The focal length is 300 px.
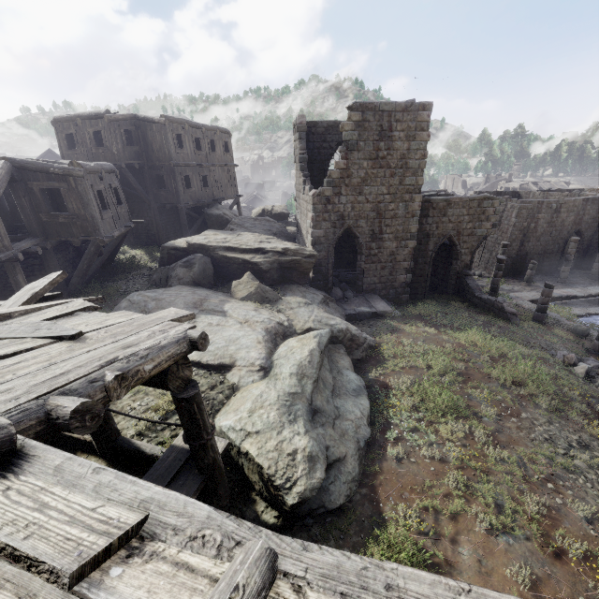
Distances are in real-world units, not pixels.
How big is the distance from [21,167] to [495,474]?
712 inches

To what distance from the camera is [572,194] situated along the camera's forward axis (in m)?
30.7

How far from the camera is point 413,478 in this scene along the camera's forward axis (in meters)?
6.71

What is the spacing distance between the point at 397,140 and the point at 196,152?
1586 centimetres

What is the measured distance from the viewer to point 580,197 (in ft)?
89.1

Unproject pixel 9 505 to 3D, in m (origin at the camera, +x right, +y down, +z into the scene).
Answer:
(-1.43, 1.02, 1.48)

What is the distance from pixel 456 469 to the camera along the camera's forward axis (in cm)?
674

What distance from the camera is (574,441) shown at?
802cm

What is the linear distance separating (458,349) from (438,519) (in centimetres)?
806

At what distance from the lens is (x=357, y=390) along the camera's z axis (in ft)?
30.0

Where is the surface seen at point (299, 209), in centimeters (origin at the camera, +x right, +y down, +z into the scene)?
(-3, -594, 1970)

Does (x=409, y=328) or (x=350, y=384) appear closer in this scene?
(x=350, y=384)

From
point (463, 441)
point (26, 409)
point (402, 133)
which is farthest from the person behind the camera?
point (402, 133)

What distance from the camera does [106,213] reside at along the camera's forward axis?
45.0ft

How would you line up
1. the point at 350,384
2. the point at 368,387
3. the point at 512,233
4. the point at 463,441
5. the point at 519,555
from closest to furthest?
the point at 519,555 < the point at 463,441 < the point at 350,384 < the point at 368,387 < the point at 512,233

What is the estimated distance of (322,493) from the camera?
20.2ft

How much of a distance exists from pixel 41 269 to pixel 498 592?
16.8 meters

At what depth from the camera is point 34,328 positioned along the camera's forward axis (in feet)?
12.4

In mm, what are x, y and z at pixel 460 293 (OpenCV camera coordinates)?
(10748, -405, 19938)

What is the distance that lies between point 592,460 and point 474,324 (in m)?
8.06

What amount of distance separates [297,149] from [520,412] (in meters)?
17.2

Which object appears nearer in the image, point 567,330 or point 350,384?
point 350,384
